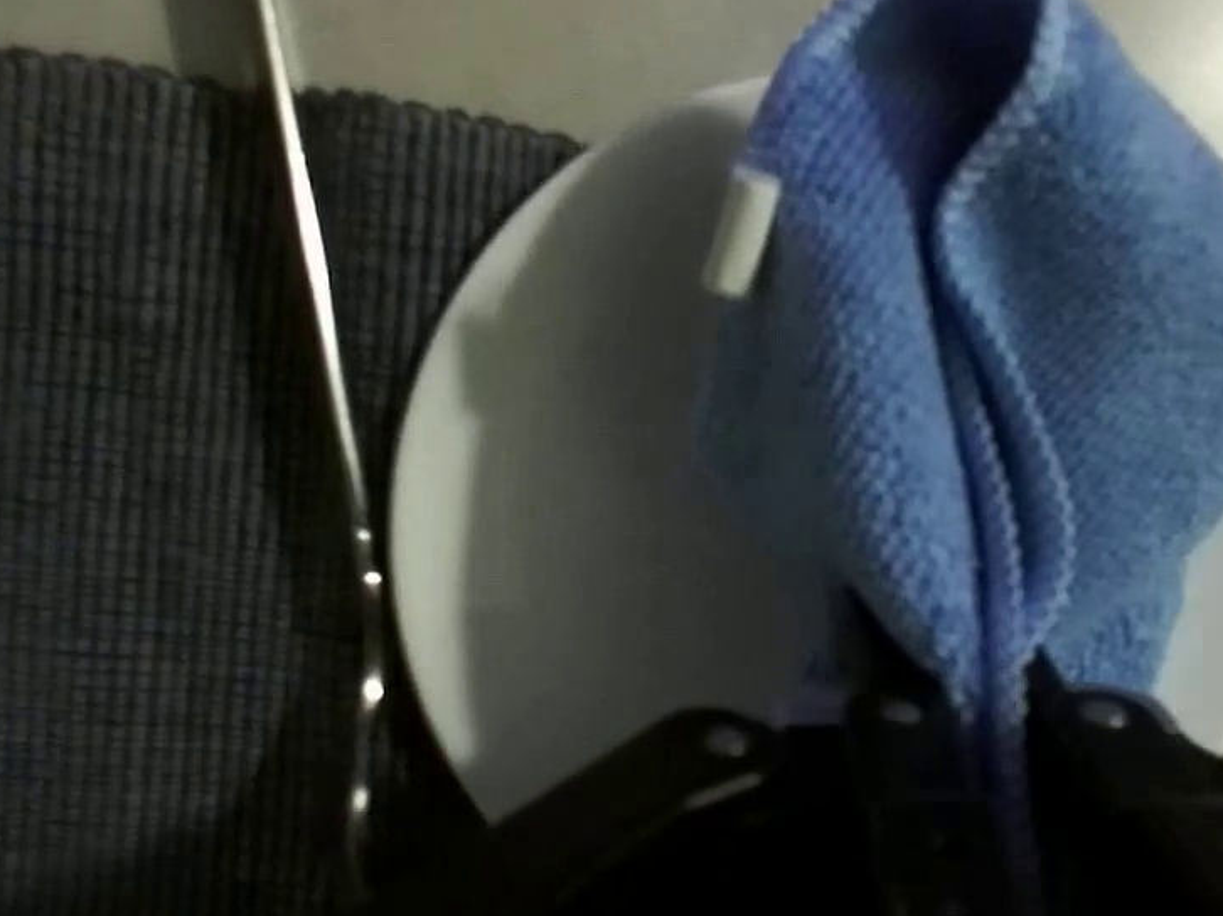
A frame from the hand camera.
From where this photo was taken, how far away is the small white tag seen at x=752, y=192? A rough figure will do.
Approximately 5 inches.
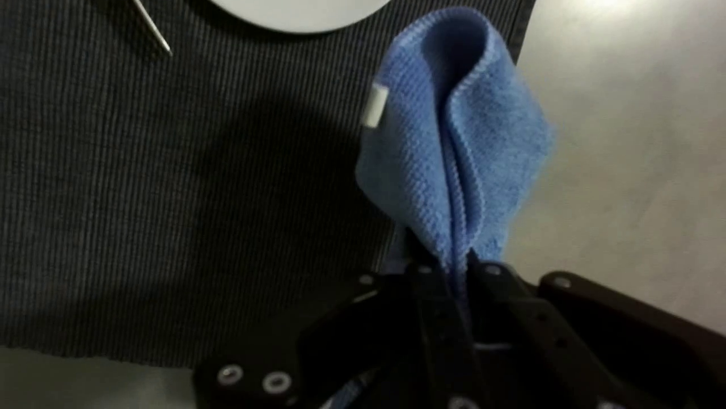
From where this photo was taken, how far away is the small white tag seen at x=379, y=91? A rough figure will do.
Approximately 6 inches.
